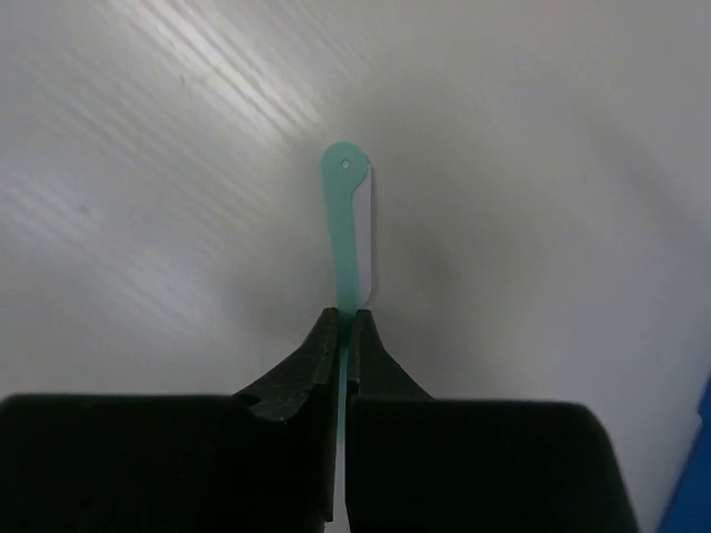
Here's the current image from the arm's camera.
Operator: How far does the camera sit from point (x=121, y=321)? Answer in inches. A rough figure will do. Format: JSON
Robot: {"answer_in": 6}
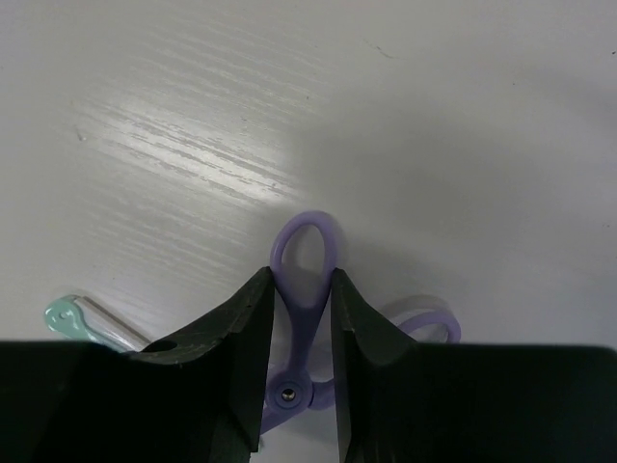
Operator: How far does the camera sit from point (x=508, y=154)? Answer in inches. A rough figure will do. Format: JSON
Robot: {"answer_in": 6}
